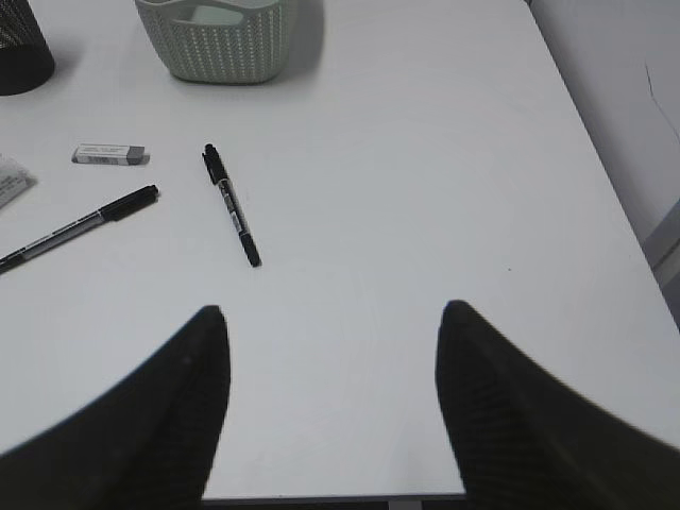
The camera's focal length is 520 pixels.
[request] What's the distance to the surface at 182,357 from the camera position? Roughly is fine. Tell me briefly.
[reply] Seen from the camera, the surface at 182,357 lies at a depth of 0.09 m.
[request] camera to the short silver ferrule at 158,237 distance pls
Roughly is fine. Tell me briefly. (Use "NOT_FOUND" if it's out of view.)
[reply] NOT_FOUND
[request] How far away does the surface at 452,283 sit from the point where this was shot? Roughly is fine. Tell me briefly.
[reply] From the viewpoint of this photo, the surface at 452,283 is 0.39 m away.
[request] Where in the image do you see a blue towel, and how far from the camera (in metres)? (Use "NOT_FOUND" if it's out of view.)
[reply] NOT_FOUND
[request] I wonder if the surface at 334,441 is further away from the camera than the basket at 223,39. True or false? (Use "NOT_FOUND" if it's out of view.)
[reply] false
